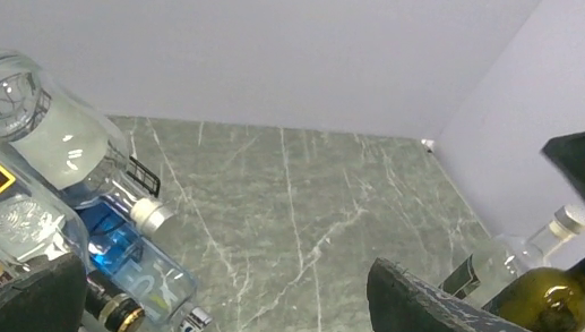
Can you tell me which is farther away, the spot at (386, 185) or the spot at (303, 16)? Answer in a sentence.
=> Comparing the spot at (303, 16) and the spot at (386, 185), the more distant object is the spot at (386, 185).
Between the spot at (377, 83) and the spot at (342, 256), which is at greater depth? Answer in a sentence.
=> Of the spot at (377, 83) and the spot at (342, 256), the one sitting further away is the spot at (377, 83).
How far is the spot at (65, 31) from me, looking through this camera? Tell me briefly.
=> The spot at (65, 31) sits 25.0 inches from the camera.
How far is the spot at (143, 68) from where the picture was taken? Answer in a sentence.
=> Relative to the camera, the spot at (143, 68) sits at a depth of 28.1 inches.
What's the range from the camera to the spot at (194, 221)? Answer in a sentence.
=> The range from the camera to the spot at (194, 221) is 25.5 inches.
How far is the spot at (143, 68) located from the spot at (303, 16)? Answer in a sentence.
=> Measured point to point, the spot at (143, 68) and the spot at (303, 16) are 9.9 inches apart.
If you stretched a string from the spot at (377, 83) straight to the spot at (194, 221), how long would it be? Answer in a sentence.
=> The real-world distance between the spot at (377, 83) and the spot at (194, 221) is approximately 17.3 inches.
